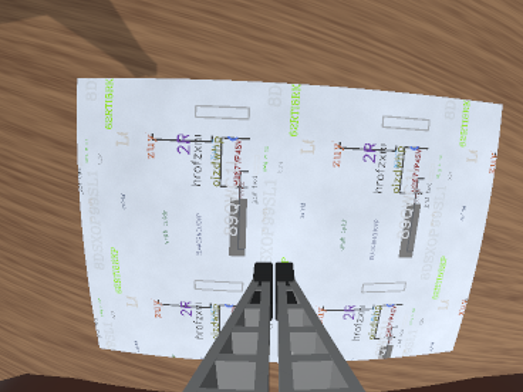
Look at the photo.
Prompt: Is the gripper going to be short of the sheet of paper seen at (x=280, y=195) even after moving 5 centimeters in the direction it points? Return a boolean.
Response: True

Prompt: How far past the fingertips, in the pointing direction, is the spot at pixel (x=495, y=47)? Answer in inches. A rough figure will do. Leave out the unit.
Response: 5

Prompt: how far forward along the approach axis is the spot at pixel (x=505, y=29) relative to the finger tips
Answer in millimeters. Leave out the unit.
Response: 121

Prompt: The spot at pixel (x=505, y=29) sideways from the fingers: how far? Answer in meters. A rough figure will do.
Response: right: 0.17

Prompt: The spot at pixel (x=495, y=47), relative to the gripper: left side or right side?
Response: right

